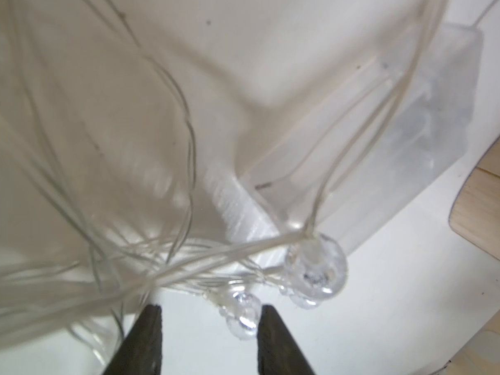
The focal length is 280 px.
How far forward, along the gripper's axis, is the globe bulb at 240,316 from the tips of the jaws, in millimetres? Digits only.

24

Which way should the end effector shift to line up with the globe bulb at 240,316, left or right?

right

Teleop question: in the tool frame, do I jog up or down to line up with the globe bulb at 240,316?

down

